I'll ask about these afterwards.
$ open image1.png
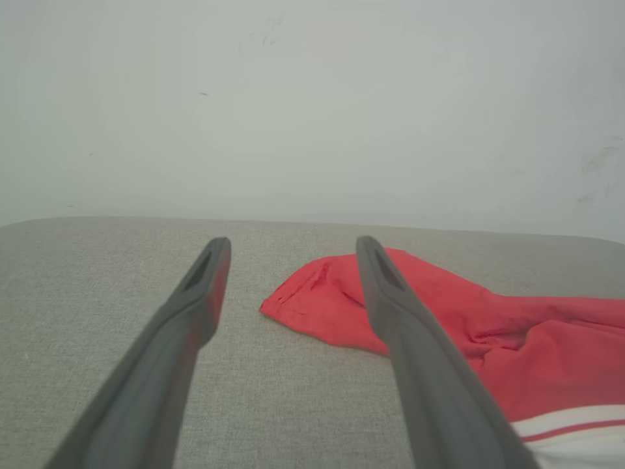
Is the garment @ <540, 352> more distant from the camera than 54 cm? nope
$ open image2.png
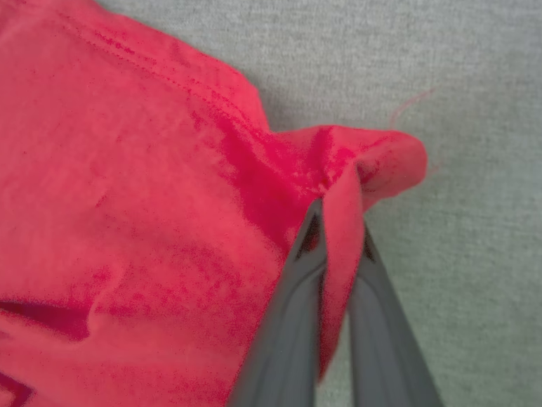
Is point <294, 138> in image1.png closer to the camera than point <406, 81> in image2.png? nope
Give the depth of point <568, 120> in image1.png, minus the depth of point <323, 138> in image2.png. 52.3 cm
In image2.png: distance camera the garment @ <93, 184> 14.6 cm
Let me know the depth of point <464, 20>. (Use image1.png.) 52.9 cm
